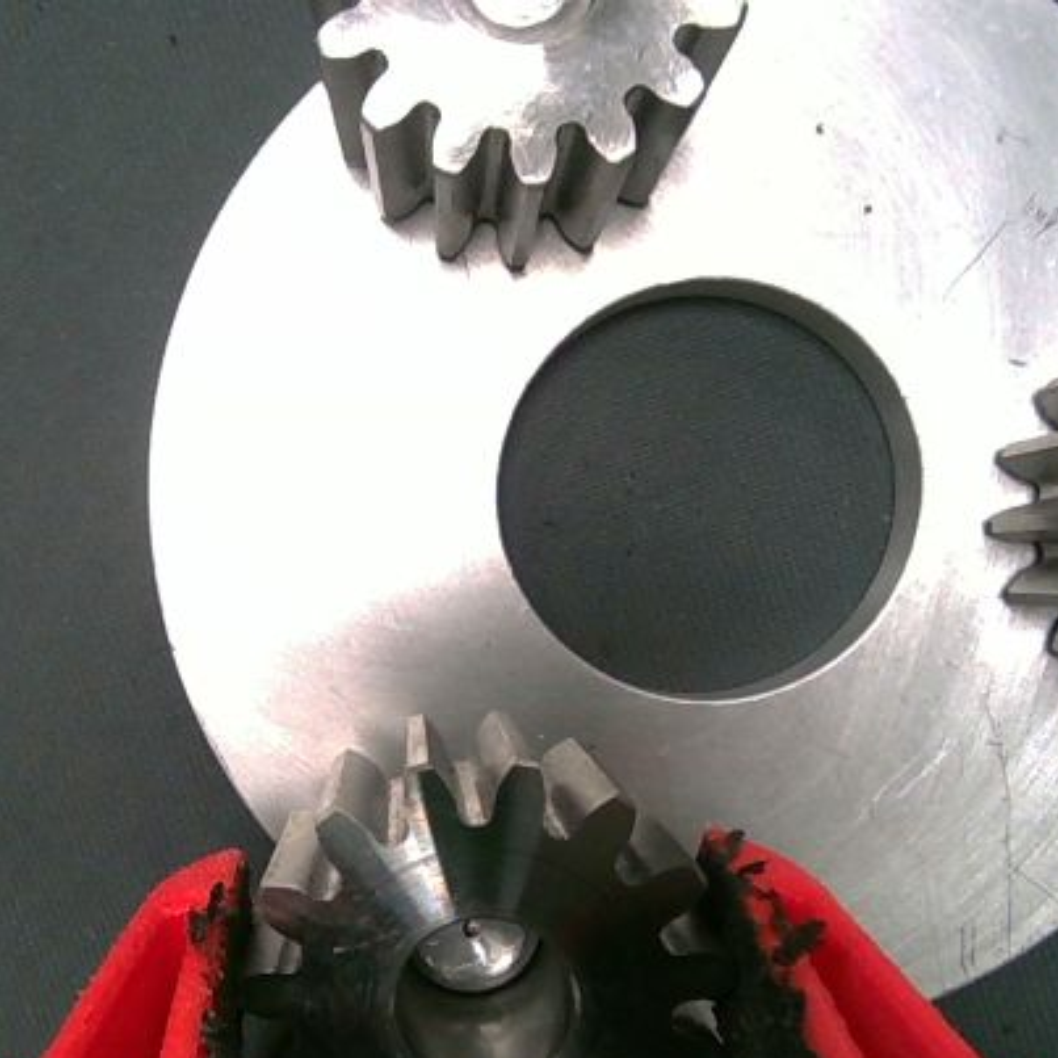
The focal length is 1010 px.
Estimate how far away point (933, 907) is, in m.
0.123
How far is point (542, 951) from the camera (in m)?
0.093
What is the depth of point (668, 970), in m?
0.083
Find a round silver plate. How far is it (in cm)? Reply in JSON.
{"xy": [943, 182], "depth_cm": 11.8}
